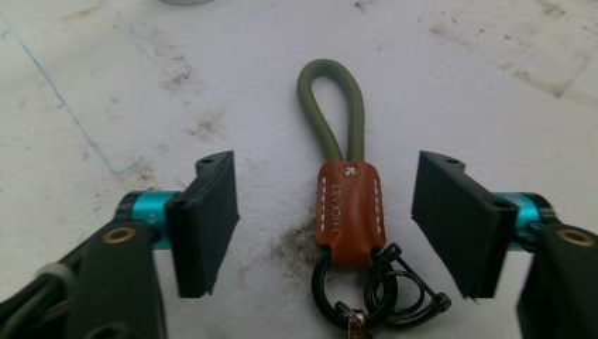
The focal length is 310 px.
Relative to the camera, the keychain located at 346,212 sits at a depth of 0.108 m.
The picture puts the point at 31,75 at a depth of 0.168 m.
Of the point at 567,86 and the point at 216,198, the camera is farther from the point at 567,86.
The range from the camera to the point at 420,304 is 0.101 m.
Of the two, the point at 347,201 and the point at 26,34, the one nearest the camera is the point at 347,201.
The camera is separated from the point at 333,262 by 0.104 m.
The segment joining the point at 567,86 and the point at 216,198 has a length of 0.181 m.
